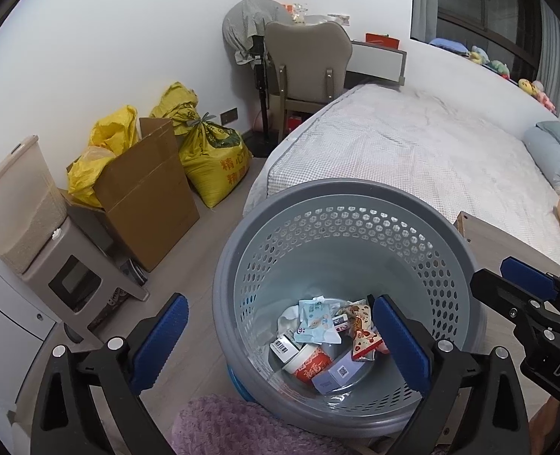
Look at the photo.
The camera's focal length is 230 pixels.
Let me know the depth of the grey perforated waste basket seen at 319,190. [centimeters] The depth of the grey perforated waste basket seen at 319,190 is 26.7 centimeters.
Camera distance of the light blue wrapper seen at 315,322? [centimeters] Measured from the camera, the light blue wrapper seen at 315,322 is 33.6 centimeters away.
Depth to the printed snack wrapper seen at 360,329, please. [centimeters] The depth of the printed snack wrapper seen at 360,329 is 30.7 centimeters.
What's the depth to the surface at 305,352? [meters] The surface at 305,352 lies at roughly 0.311 meters from the camera.
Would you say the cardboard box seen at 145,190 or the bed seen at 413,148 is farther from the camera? From the camera's viewpoint, the farther of the cardboard box seen at 145,190 and the bed seen at 413,148 is the cardboard box.
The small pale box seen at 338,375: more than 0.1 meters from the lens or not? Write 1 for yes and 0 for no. 1
